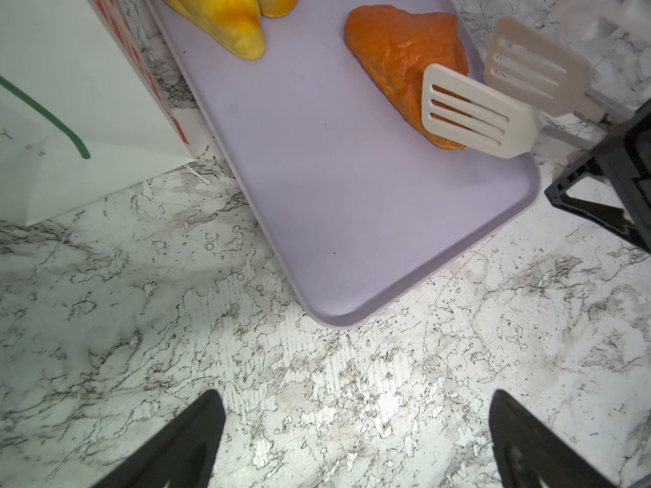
I'd like to know the distance between the point at (252,453) and the paper bag near (57,106). Use cm.
=> approx. 22 cm
How far into the scene is the point at (302,228), counting from the camera (cm)?
=> approx. 22 cm
